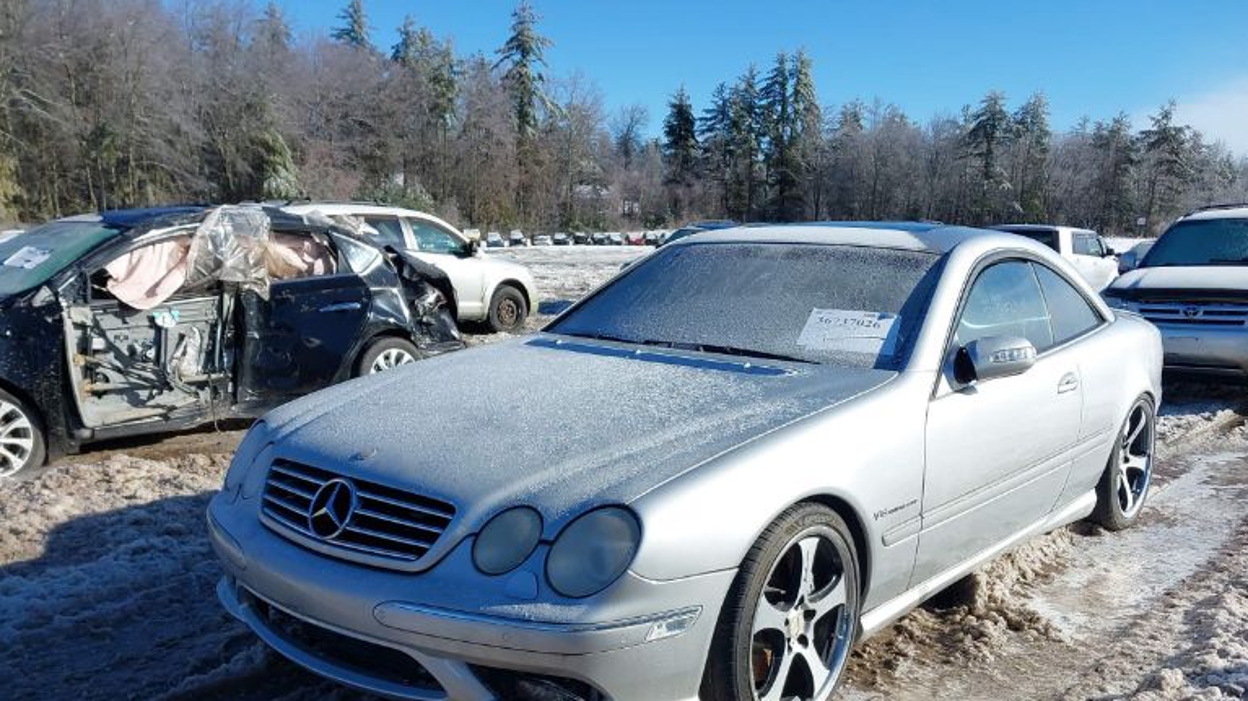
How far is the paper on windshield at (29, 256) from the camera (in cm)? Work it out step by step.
Opposite edges: (3, 265), (50, 253)
True size ~ 30.0 cm
Size in pixels = sqrt((50 - 3)**2 + (265 - 253)**2) = 49 px
Focal length ~ 1020 px
Depth = focal length * true size / size in pixels = 1020 * 30.0 / 49 = 624.5 cm
